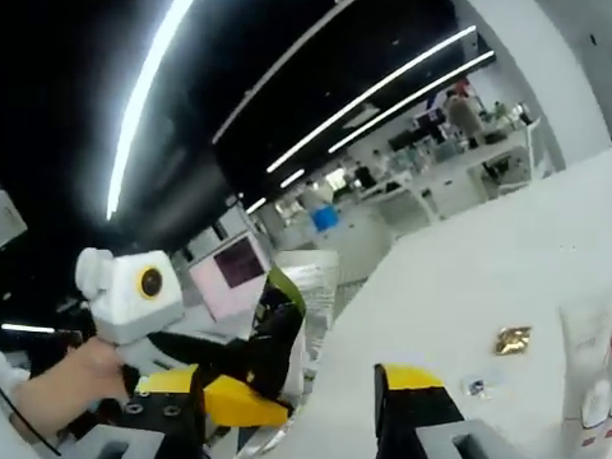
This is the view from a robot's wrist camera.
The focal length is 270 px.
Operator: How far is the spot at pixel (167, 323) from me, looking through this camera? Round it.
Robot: 0.2m.
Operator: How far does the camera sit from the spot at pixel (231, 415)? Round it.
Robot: 0.1m.
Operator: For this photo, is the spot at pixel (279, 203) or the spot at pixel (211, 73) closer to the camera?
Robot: The spot at pixel (211, 73).
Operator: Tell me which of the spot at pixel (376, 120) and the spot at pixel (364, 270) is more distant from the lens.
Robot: The spot at pixel (376, 120).
